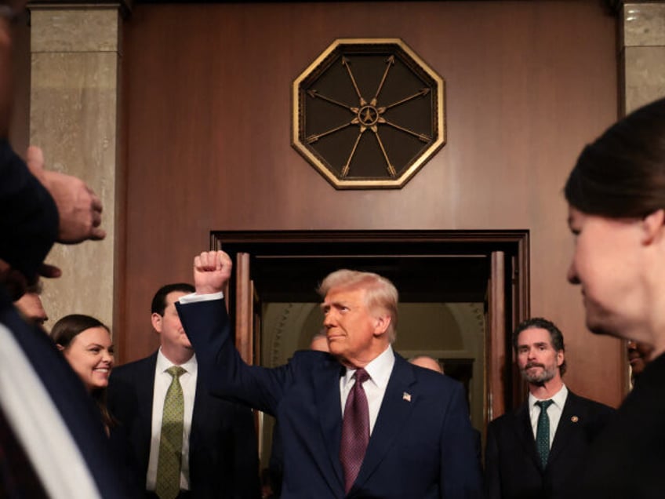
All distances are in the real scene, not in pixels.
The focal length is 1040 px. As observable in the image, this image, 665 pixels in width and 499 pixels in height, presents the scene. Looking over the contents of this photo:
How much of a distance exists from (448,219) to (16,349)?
580 cm

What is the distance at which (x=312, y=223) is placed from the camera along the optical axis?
6480 millimetres

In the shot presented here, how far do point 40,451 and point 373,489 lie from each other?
3384mm

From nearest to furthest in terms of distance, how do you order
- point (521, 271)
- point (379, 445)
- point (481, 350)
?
point (379, 445) < point (521, 271) < point (481, 350)

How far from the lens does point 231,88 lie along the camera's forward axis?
21.5 feet

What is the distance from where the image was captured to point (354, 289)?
14.7 feet

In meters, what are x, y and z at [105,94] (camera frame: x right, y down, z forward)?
(-1.39, -0.95, 6.36)

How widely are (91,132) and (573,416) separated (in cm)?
327

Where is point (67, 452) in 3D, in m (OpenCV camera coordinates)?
(-0.19, 0.14, 0.74)

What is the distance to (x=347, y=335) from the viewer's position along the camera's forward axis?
170 inches

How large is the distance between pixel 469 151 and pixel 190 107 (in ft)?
5.82

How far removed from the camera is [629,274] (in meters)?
1.24

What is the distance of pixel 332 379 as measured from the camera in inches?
167

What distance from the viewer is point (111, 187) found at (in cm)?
630

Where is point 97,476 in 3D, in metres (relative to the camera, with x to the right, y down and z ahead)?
(-0.17, 0.17, 0.76)

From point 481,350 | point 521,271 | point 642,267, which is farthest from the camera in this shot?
point 481,350

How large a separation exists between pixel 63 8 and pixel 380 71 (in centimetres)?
199

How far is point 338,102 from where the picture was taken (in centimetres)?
649

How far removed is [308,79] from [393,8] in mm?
717

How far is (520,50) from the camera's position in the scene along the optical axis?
6551mm

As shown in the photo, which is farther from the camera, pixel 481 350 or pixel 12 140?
pixel 481 350

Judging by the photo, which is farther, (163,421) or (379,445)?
(163,421)
